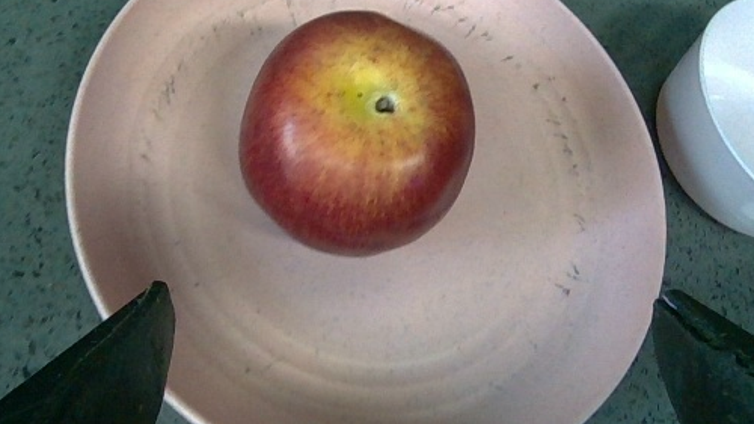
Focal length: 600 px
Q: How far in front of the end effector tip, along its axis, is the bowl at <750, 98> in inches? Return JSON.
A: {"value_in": 8.3}
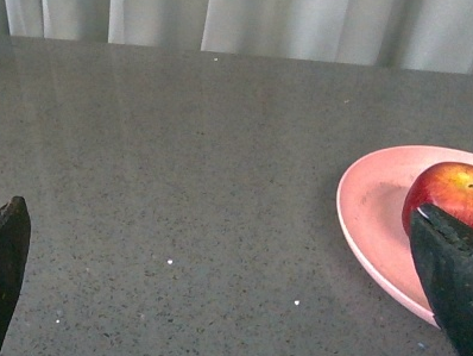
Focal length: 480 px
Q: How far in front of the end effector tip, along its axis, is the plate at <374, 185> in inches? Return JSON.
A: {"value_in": 11.6}
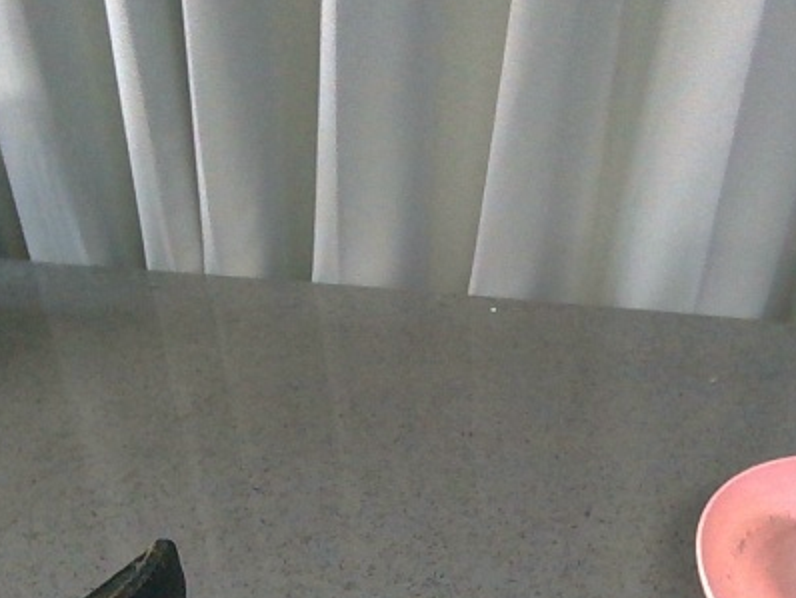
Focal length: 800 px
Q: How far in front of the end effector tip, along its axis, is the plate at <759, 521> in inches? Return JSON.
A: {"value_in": 11.6}
